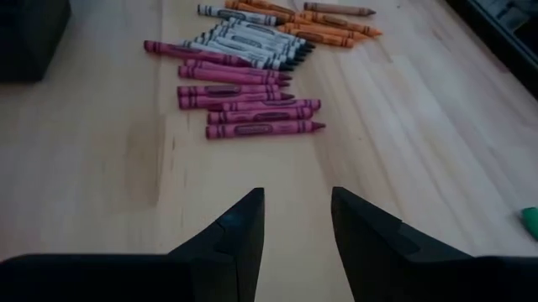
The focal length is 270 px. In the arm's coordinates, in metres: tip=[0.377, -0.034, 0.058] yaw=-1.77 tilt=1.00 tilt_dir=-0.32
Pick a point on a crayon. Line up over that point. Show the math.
Crayon: at (292, 127)
Going straight down, the gripper lands at: (270, 246)
Gap right in the picture: about 0.014 m
Gap up in the picture: about 0.087 m
Picture right, in the arm's axes = (cos(yaw), sin(yaw)) = (cos(-1.77), sin(-1.77)) = (-0.198, -0.980)
Picture up, in the arm's axes = (-sin(yaw), cos(yaw)) = (0.980, -0.198)
Move = gap right * picture right + gap up * picture up = 0.014 * (-0.198, -0.980) + 0.087 * (0.980, -0.198) = (0.082, -0.031) m
New position = tip + move = (0.377, -0.034) + (0.082, -0.031) = (0.459, -0.065) m
Distance to move = sqrt(0.082^2 + (-0.031)^2) = 0.088 m
Lined up before moving (within 0.02 m)? 0.088 >= 0.02, so no
